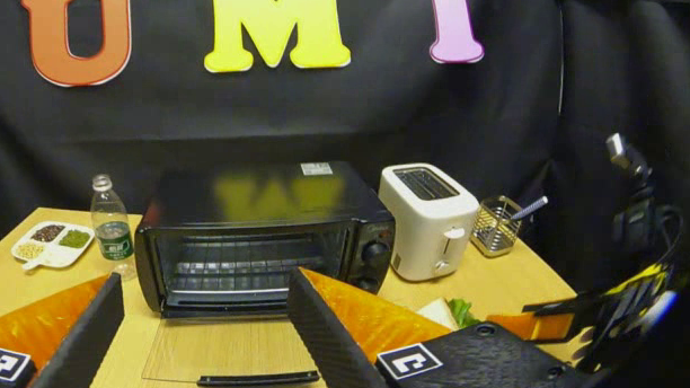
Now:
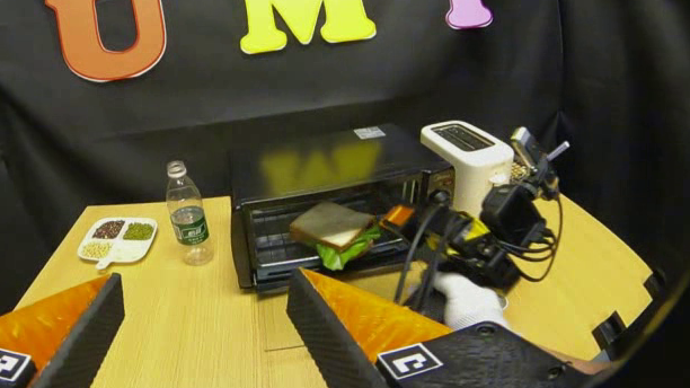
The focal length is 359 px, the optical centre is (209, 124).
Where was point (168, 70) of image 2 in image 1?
[130, 81]
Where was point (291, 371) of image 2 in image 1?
out of view
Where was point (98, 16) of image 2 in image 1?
[69, 20]
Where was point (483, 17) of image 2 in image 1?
[472, 52]
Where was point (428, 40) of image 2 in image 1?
[408, 72]
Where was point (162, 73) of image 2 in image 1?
[124, 84]
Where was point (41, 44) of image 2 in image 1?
[12, 43]
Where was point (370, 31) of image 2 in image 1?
[343, 58]
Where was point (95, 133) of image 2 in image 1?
[53, 137]
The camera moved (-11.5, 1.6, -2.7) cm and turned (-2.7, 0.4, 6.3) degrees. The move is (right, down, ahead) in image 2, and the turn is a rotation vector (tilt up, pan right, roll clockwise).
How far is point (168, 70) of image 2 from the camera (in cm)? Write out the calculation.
Same point in image 1: (130, 81)
Lens distortion: too large to triangulate
Depth ≈ 88.9 cm
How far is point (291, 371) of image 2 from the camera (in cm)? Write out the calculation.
Same point in image 1: out of view, so can't triangulate
Depth ≈ 36.5 cm
